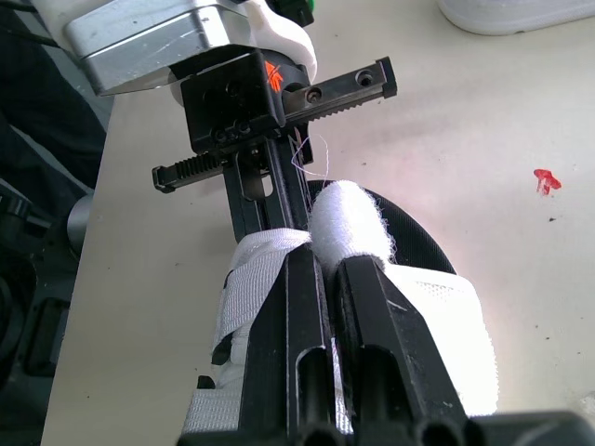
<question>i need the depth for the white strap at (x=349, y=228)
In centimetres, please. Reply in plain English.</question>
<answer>The camera is 8.8 cm from the white strap at (x=349, y=228).</answer>
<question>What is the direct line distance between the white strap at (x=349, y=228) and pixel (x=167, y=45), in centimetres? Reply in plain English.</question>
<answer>About 6.0 cm, straight-line.</answer>
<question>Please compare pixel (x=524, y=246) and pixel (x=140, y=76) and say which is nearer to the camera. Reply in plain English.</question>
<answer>Pixel (x=140, y=76), by the look of it.</answer>
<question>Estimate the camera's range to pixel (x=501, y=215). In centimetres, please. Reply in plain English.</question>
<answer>Depth: 16.8 cm.</answer>
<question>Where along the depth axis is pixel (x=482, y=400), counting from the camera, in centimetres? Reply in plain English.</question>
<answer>That's 9.9 cm.</answer>
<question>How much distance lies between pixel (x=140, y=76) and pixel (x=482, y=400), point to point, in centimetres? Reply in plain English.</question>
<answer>~12.3 cm</answer>
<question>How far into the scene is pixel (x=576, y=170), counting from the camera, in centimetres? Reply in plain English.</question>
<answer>Close to 16.9 cm.</answer>
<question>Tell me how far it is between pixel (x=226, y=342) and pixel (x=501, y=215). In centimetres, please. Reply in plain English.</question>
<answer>Looks like 13.9 cm.</answer>
